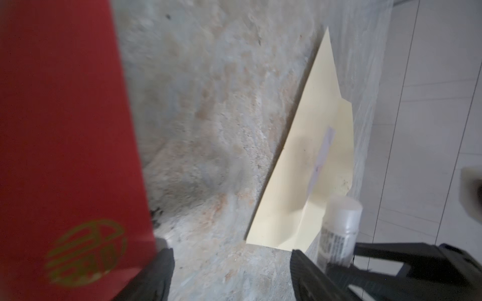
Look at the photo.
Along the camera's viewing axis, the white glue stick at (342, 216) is 5.0 inches out.
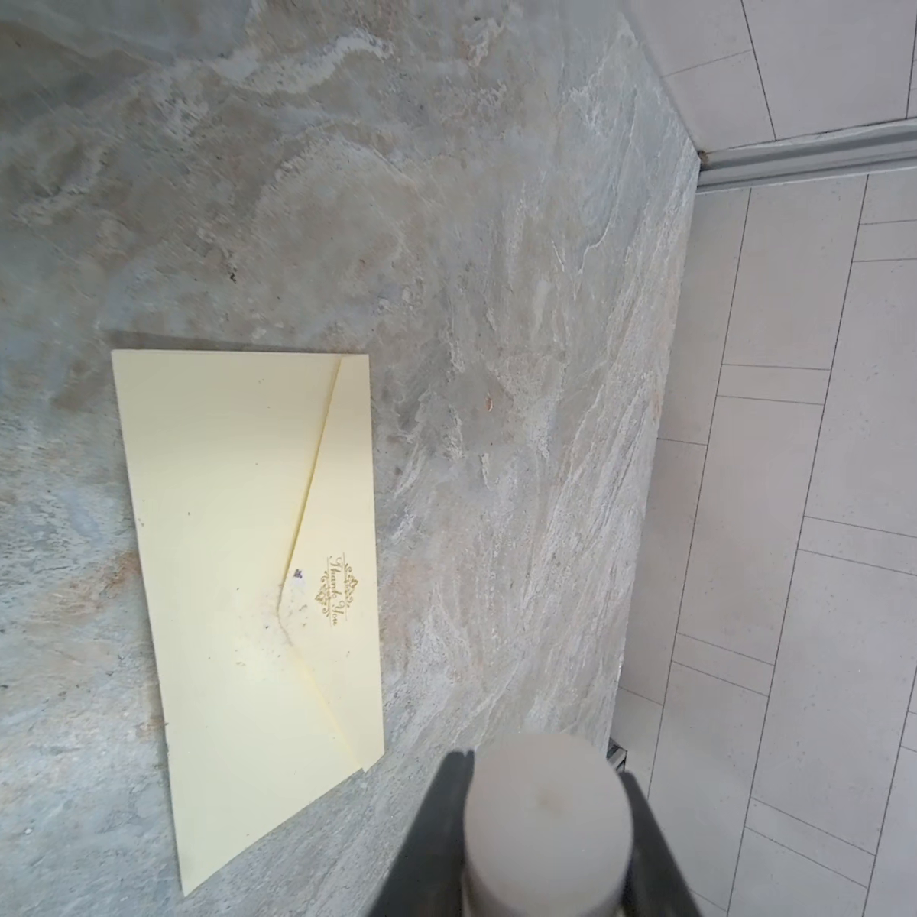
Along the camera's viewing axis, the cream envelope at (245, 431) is 8.4 inches out.
